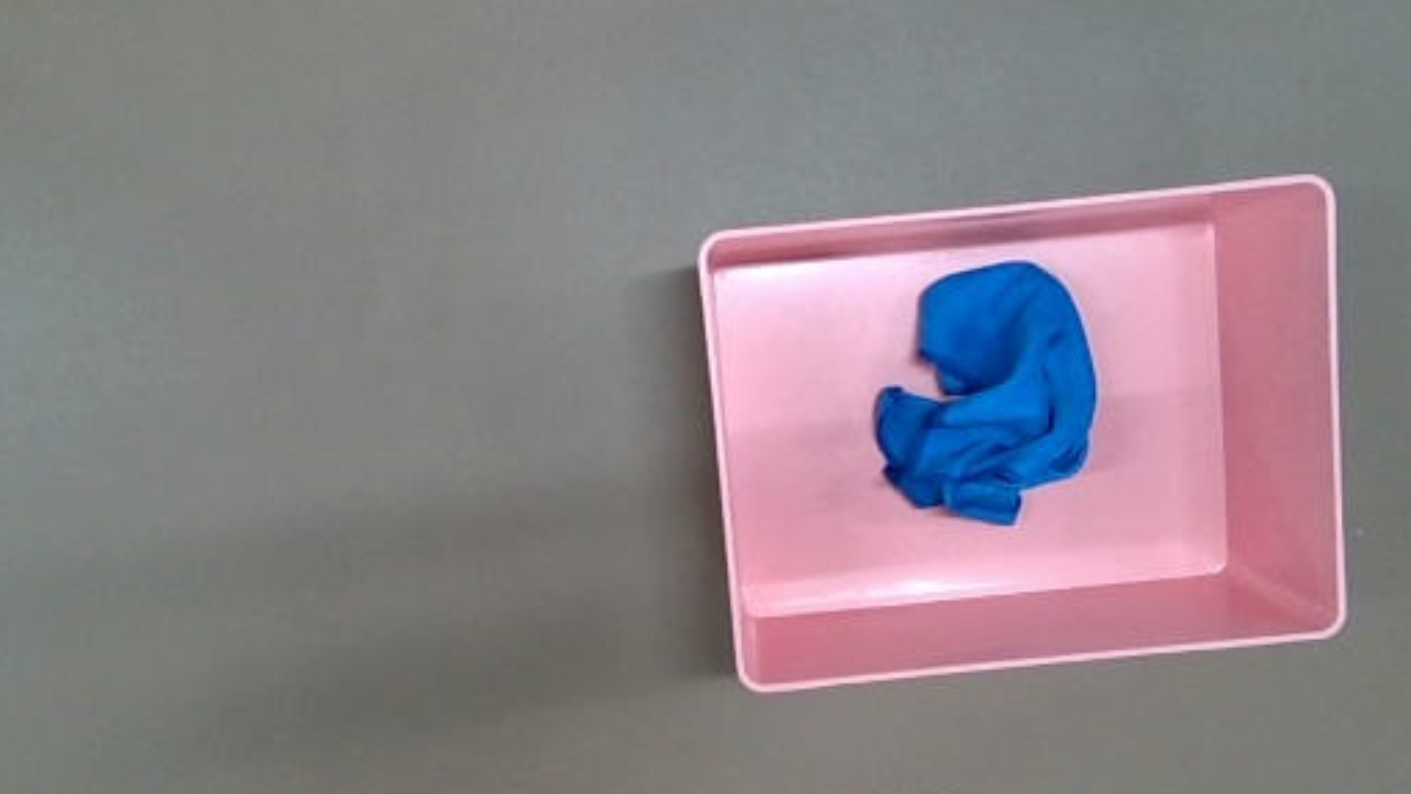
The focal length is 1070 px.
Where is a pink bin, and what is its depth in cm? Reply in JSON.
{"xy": [1193, 538], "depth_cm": 64.9}
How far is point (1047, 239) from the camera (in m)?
0.626
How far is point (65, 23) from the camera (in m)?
0.625
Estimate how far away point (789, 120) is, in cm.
62.4
